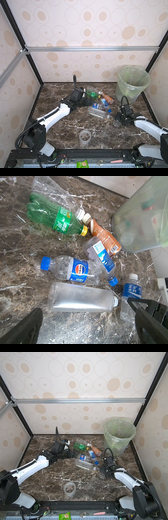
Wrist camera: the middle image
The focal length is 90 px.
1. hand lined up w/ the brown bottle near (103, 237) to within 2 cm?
no
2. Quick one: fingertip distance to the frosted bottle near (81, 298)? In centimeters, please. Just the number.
13.4
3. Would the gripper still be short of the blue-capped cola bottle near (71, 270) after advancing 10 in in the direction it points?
no
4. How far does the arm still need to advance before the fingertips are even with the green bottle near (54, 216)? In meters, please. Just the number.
0.192
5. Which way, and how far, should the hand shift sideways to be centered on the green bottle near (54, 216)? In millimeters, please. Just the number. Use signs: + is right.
-82
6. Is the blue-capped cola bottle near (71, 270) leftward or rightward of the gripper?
left
